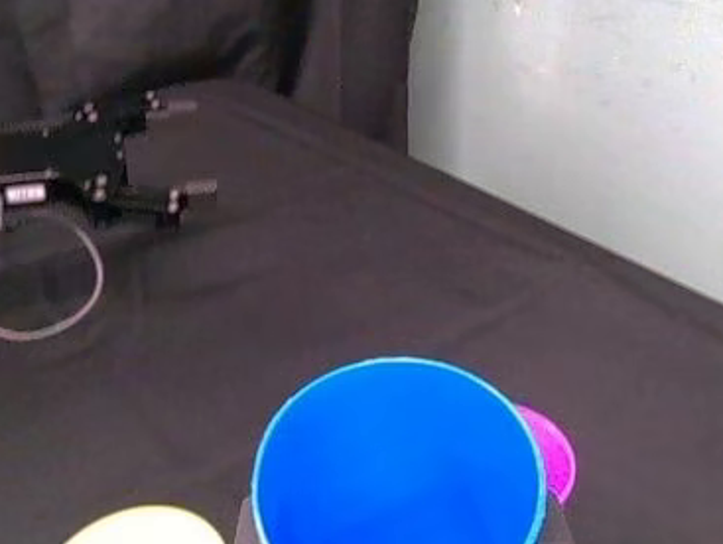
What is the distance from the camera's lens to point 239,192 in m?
0.688

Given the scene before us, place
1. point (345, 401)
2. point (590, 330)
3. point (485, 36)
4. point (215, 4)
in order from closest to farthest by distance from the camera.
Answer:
point (345, 401) < point (590, 330) < point (215, 4) < point (485, 36)

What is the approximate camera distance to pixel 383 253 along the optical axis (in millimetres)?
591

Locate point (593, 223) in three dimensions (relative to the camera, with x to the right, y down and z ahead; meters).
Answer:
(0.278, -0.057, 0.933)

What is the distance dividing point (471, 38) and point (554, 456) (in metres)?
0.792

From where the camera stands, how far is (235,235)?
62.1 cm

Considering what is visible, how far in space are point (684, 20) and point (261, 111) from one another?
441mm

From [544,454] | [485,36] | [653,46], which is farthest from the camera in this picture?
[485,36]

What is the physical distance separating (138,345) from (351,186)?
0.866 feet

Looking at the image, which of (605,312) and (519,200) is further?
(519,200)

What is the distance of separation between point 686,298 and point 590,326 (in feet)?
0.247

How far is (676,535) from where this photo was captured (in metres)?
0.361

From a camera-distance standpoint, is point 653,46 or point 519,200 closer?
point 653,46

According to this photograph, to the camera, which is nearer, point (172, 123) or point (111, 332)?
point (111, 332)

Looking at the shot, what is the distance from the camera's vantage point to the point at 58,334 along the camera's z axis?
515 millimetres

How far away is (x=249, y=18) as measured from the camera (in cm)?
92.5

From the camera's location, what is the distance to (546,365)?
47.1 centimetres

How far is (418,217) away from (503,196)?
443mm

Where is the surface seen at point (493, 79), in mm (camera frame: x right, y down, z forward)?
(168, -245, 994)

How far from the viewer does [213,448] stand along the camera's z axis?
16.60 inches

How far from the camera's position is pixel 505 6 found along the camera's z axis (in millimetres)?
938

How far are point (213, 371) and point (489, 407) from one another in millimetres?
329

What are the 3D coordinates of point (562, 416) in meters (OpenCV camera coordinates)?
(0.112, 0.081, 0.432)
